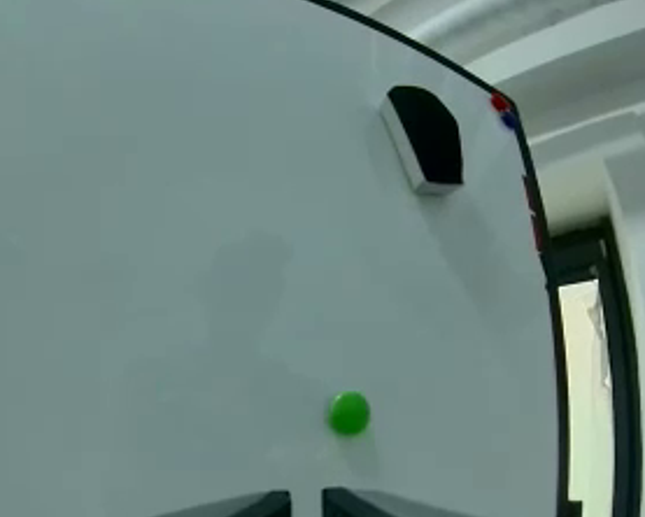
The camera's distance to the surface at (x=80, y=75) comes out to 10 inches.
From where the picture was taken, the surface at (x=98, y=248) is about 8 inches away.
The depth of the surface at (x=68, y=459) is 6 inches.
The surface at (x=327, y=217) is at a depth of 11 inches.
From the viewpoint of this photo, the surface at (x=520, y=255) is 15 inches away.
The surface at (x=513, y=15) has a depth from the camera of 24 inches.
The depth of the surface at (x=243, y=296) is 9 inches.
